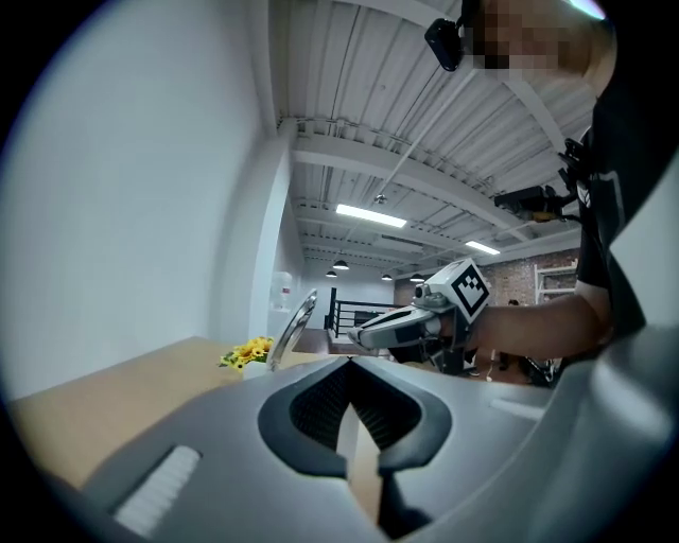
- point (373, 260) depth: 4.88 meters
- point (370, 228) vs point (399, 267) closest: Point (370, 228)
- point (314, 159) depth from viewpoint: 1.67 meters
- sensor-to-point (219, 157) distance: 0.74 meters
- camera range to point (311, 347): 3.22 meters
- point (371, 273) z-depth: 5.01 meters
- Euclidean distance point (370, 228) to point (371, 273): 1.68 meters
